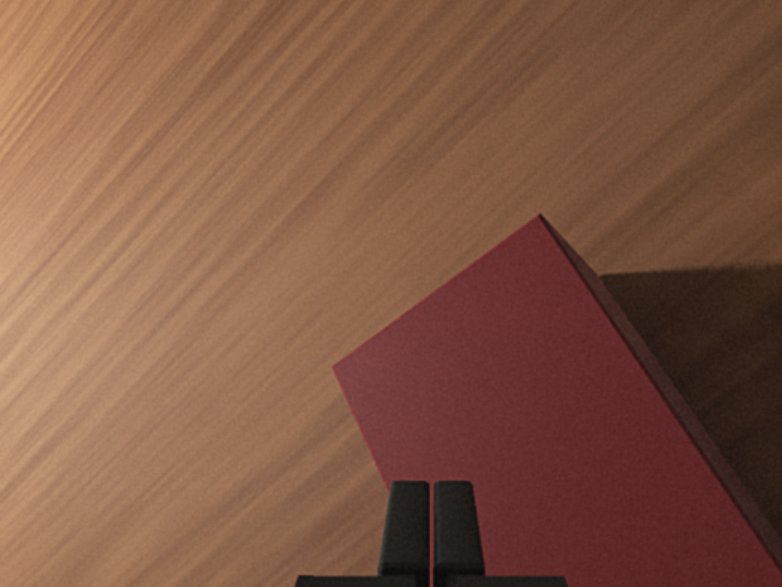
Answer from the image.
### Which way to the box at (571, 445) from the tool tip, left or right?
right

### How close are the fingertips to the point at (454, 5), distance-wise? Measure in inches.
roughly 8.1 in

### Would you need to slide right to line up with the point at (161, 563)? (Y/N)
N

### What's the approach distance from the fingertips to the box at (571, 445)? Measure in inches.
roughly 0.9 in

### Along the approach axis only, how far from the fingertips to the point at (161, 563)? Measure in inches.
roughly 5.2 in

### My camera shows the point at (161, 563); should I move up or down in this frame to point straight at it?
down

